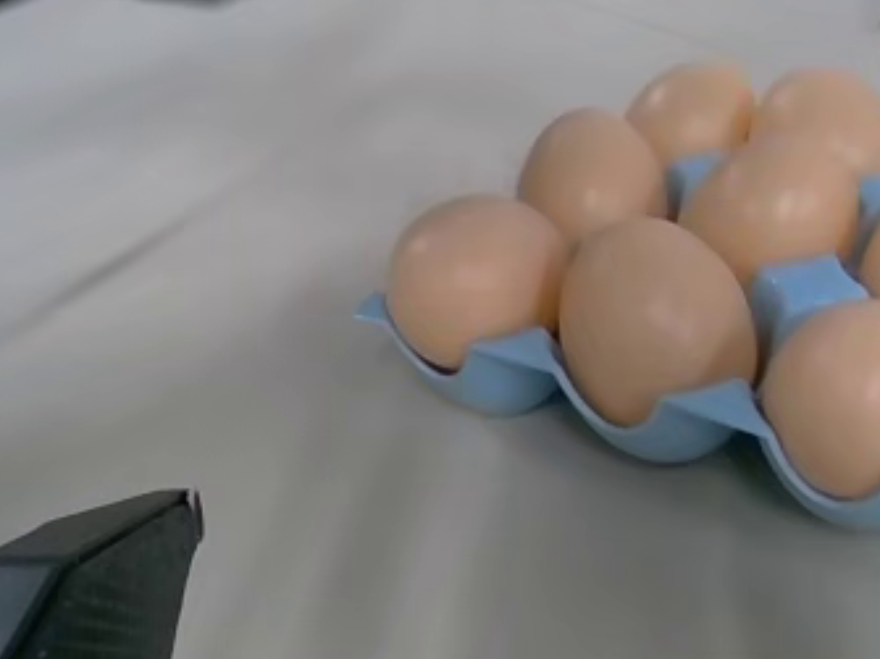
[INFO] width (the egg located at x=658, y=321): 0.04 m
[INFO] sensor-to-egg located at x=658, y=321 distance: 0.22 m
